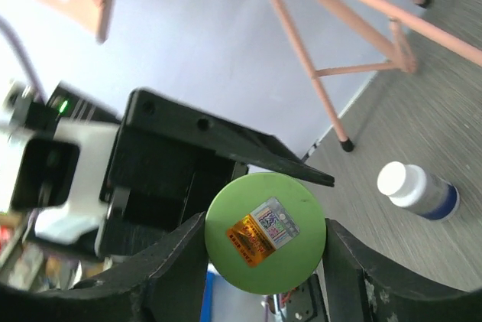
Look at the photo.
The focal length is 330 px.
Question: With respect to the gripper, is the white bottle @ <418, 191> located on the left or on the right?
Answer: The answer is right.

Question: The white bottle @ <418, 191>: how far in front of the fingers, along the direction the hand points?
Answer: 138 mm along the approach axis.

